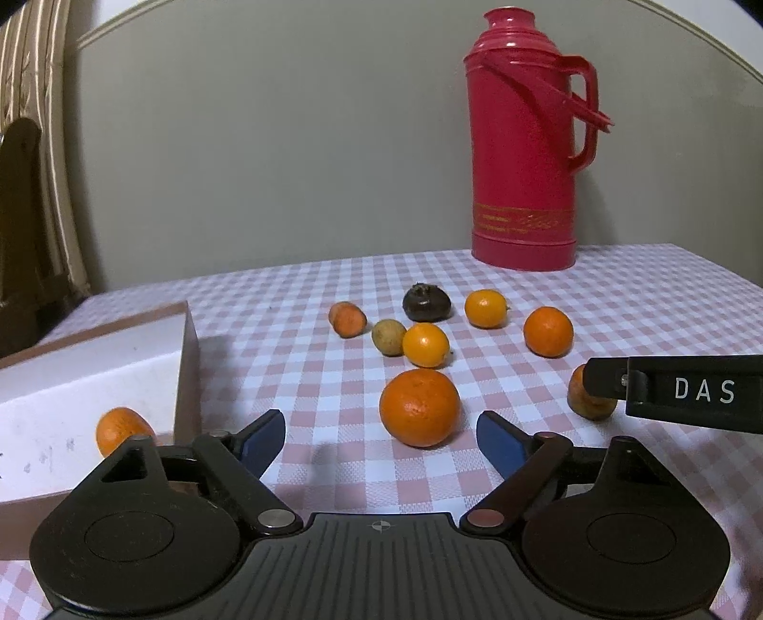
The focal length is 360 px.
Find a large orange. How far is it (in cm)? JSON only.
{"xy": [419, 405], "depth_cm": 16.8}
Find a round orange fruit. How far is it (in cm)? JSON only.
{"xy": [549, 332], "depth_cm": 23.4}
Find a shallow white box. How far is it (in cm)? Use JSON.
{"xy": [139, 362], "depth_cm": 27.2}
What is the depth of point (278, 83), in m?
0.43
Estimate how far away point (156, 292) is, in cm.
47.1
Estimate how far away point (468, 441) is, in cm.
18.0
